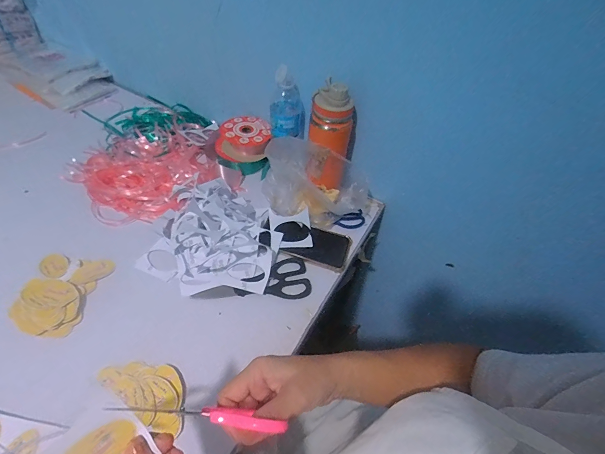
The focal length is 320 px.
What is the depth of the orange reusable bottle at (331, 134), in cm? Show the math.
Edges: (337, 83), (323, 189)
True size parallel to the image plane ~ 19.6 cm
Size in pixels = sqrt((337 - 323)**2 + (189 - 83)**2) = 107 px
Depth = focal length * true size / size in pixels = 320 * 19.6 / 107 = 58.6 cm
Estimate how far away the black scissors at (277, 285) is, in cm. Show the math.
Edges: (191, 295), (309, 295)
True size parallel to the image plane ~ 19.9 cm
Size in pixels = 309 - 191 = 118 px
Depth = focal length * true size / size in pixels = 320 * 19.9 / 118 = 54.0 cm
